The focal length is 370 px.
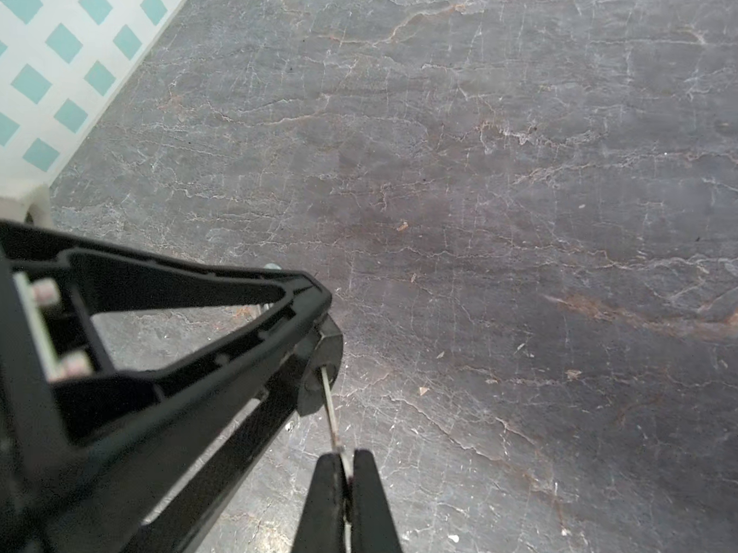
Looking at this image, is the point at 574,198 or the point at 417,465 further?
the point at 574,198

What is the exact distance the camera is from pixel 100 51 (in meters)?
0.450

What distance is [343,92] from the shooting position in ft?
1.103

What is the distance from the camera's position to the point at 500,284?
25.3 cm

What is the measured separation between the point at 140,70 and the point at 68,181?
0.491 feet

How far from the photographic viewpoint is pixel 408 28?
1.123 feet

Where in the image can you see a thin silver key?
[329, 405]

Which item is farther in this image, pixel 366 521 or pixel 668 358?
pixel 668 358

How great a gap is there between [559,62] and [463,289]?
19.1cm

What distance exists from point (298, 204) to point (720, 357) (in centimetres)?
28.8

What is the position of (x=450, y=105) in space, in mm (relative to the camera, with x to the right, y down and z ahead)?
(66, -132, 306)

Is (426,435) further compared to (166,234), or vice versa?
(166,234)

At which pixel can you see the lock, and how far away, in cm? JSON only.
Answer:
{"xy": [321, 368], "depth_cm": 10.9}

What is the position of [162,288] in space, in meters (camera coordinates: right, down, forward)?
(-0.053, 0.003, 0.091)

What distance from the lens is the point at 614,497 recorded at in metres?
0.206

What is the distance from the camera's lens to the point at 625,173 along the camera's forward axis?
25.8cm

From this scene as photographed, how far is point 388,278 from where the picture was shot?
27.1 cm

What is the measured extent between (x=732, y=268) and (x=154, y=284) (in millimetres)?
300

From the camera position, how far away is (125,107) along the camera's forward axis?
405 mm
